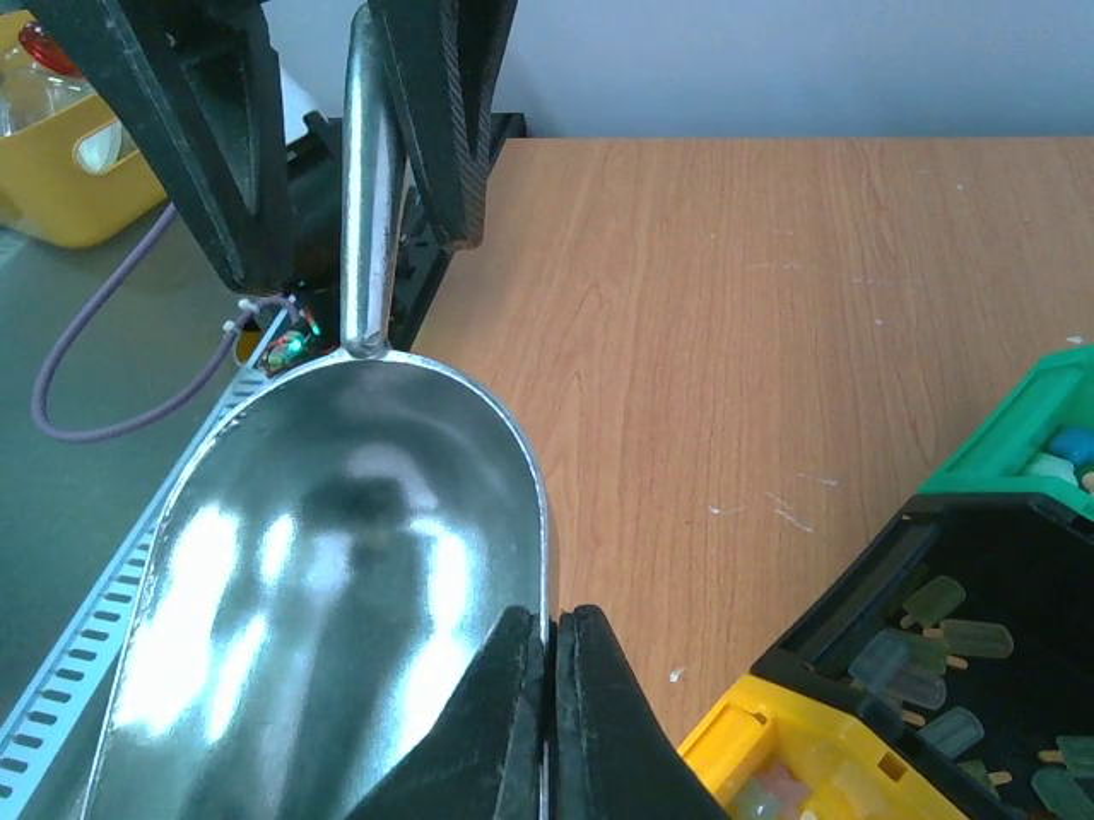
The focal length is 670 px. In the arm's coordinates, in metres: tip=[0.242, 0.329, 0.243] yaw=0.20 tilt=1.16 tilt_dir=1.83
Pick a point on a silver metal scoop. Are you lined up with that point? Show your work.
Silver metal scoop: pixel (354, 525)
Spot straight below the gripper: (555, 646)
Error right in the image: about -0.036 m
Error up in the image: about 0.025 m
Image right, in the arm's axes = (cos(yaw), sin(yaw)) = (cos(0.20), sin(0.20)) = (0.980, 0.199)
Image up, in the arm's axes = (-sin(yaw), cos(yaw)) = (-0.199, 0.980)
Move = error right * image right + error up * image up = -0.036 * (0.980, 0.199) + 0.025 * (-0.199, 0.980) = (-0.040, 0.017) m
Target = tip + move = (0.242, 0.329) + (-0.040, 0.017) = (0.202, 0.346) m
Length of the move = sqrt((-0.040)^2 + 0.017^2) = 0.043 m
Lined up (within 0.02 m)? 0.043 >= 0.02, so no
